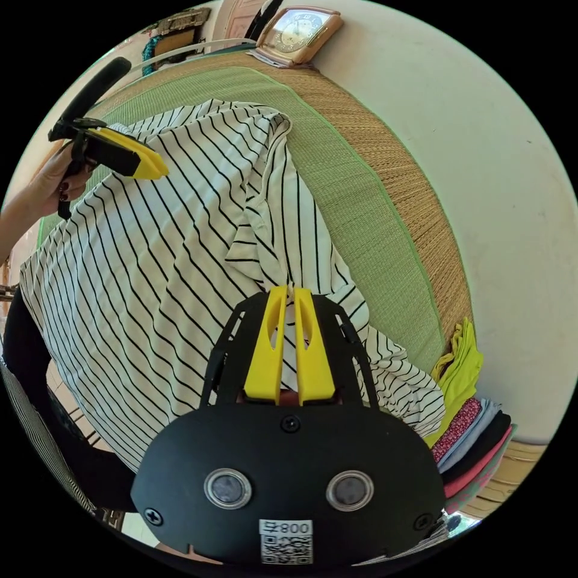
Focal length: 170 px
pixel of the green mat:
x=356, y=217
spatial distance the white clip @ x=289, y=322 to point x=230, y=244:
not found
